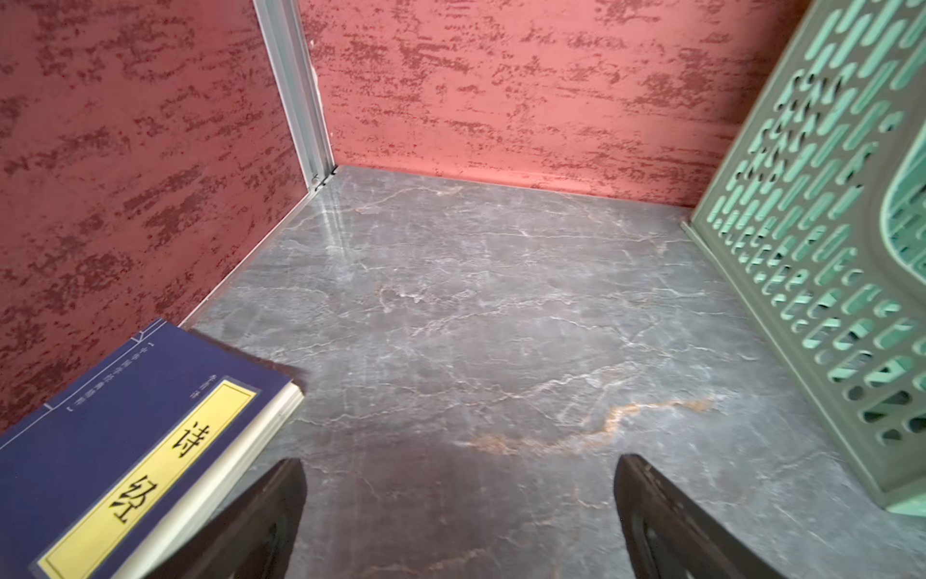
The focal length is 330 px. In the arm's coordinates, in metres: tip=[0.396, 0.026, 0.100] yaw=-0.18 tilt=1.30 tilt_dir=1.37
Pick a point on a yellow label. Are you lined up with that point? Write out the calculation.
Yellow label: at (91, 539)
Where the gripper would land if it went straight down: (451, 548)
Offset right in the image ≈ -0.161 m
Offset up in the image ≈ 0.000 m
Image right, in the arm's axes = (cos(yaw), sin(yaw)) = (cos(-0.18), sin(-0.18)) = (0.984, -0.179)
Image up, in the arm's axes = (-sin(yaw), cos(yaw)) = (0.179, 0.984)
Move = offset right × image right + offset up × image up = -0.161 × (0.984, -0.179) + 0.000 × (0.179, 0.984) = (-0.158, 0.029) m
Target = tip + move = (0.396, 0.026) + (-0.158, 0.029) = (0.238, 0.055) m
Length of the move = √((-0.158)² + 0.029²) = 0.161 m
Lined up (within 0.02 m)? 0.161 ≥ 0.02, so no
